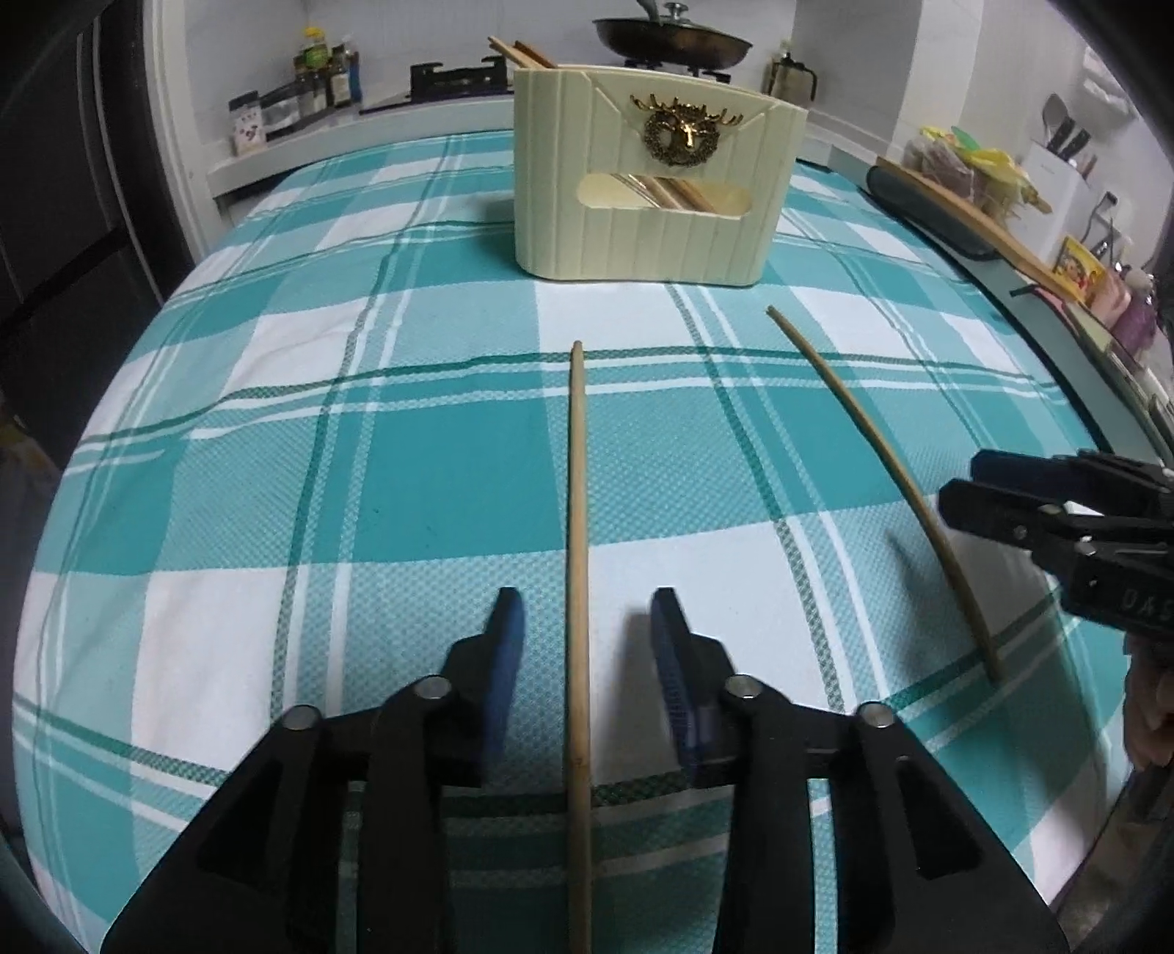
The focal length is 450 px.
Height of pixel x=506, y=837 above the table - 0.0 cm
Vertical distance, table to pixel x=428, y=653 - 0.0 cm
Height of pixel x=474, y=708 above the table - 4.7 cm
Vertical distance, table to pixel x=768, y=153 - 9.1 cm
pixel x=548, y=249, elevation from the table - 1.9 cm
